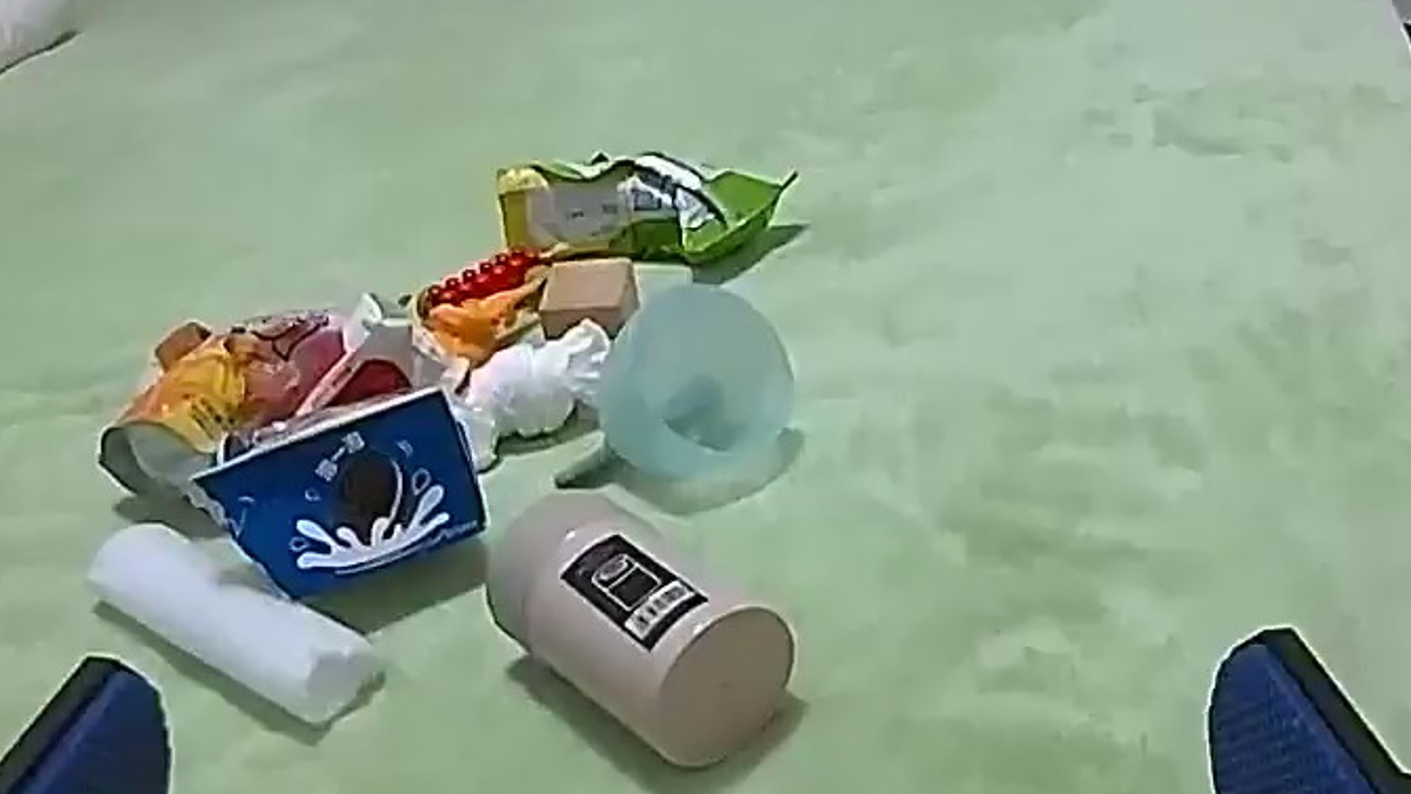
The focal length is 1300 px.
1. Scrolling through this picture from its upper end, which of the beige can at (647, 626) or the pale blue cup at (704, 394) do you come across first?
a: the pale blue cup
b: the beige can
a
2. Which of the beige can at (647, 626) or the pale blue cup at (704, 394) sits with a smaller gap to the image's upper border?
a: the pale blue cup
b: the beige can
a
